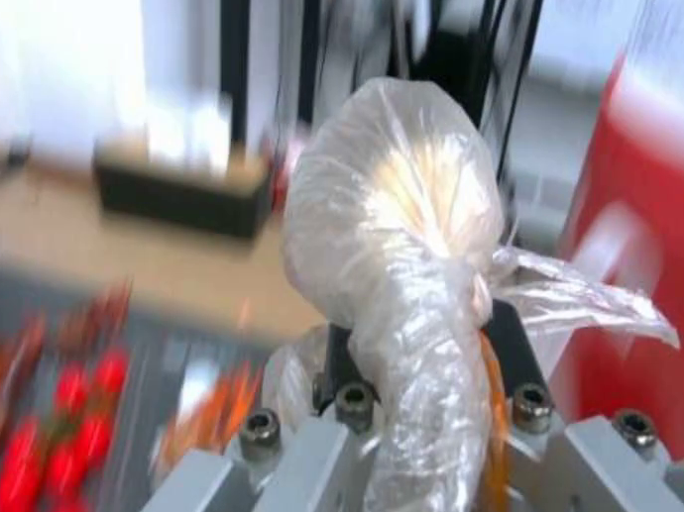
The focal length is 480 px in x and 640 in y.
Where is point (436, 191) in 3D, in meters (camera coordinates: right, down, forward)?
(0.024, -0.012, 0.123)

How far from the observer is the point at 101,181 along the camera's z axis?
43.9 centimetres

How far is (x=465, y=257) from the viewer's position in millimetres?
116

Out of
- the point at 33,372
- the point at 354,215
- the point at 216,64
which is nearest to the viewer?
the point at 354,215

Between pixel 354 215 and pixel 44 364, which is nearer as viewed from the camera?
pixel 354 215

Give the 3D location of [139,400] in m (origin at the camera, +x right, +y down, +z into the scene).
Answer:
(-0.128, 0.069, 0.313)

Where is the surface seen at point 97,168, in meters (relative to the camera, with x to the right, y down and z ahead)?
(-0.216, -0.058, 0.445)

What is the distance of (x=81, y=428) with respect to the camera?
0.963ft

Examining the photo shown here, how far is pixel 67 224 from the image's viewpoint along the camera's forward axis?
1.355 ft

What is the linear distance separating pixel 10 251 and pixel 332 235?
35.8cm

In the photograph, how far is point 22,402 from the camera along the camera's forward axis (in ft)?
0.99

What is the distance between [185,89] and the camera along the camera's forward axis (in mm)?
649

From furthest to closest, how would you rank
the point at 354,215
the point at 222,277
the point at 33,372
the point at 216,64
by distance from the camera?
1. the point at 216,64
2. the point at 222,277
3. the point at 33,372
4. the point at 354,215

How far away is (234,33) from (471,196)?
1.843 feet

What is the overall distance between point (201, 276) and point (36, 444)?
14.2cm

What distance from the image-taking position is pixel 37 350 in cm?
32.3

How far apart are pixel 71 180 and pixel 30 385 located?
188mm

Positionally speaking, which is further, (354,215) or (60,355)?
(60,355)

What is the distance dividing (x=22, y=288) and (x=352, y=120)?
0.33 meters

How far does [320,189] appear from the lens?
0.13 m

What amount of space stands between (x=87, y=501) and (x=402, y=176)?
0.24m

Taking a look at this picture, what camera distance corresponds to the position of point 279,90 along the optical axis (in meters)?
0.62
